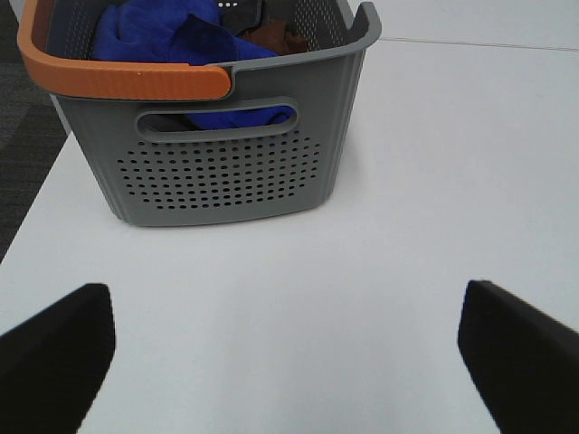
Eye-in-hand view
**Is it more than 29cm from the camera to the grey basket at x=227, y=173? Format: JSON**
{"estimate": true}

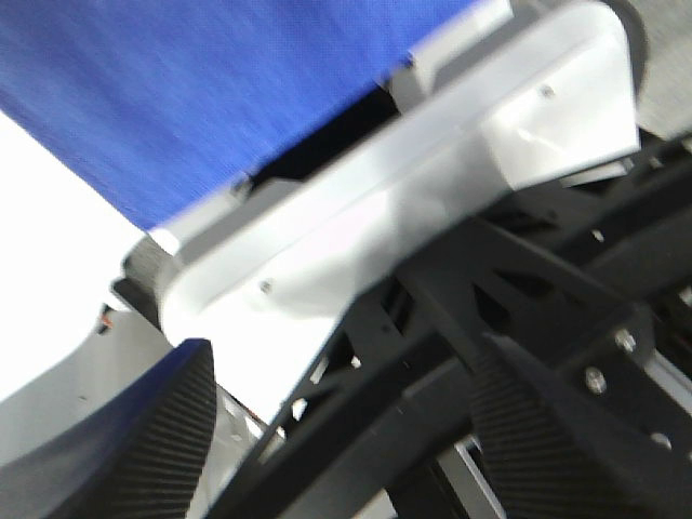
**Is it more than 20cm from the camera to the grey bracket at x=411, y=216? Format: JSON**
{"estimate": true}

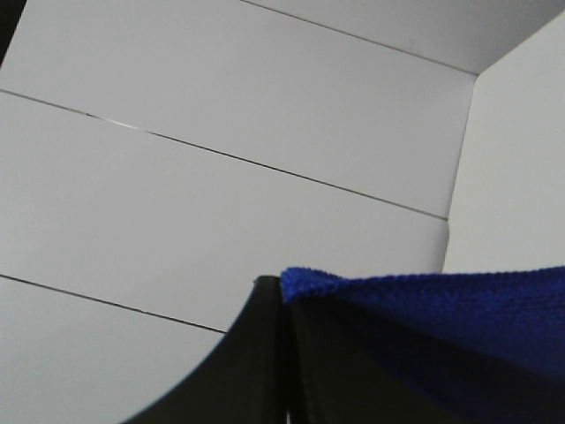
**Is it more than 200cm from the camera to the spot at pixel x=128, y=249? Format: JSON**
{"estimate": false}

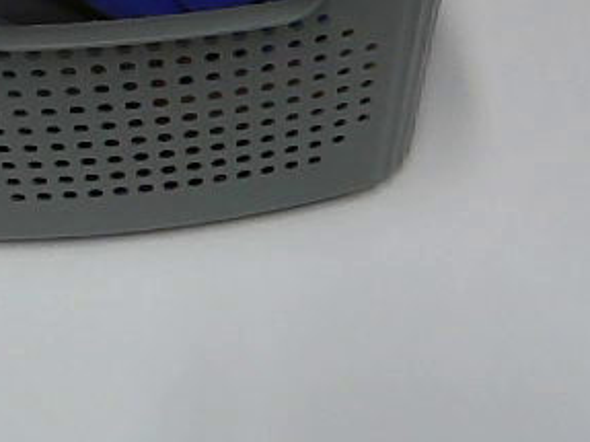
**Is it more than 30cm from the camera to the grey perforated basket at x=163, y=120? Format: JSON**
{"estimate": true}

